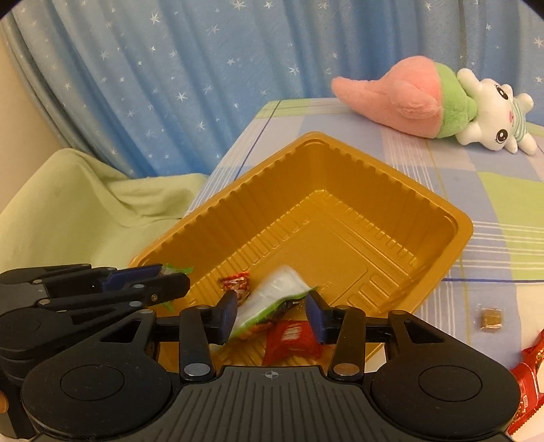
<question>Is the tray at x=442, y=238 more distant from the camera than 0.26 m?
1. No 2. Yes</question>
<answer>1. No</answer>
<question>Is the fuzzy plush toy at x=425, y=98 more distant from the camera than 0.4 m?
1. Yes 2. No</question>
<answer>2. No</answer>
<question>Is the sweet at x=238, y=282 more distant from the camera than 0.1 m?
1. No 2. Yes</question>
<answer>2. Yes</answer>
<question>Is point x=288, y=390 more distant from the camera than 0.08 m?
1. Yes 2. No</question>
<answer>2. No</answer>
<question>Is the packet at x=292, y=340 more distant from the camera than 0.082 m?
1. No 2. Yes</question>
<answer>2. Yes</answer>
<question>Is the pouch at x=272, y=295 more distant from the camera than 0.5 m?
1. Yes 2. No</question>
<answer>2. No</answer>
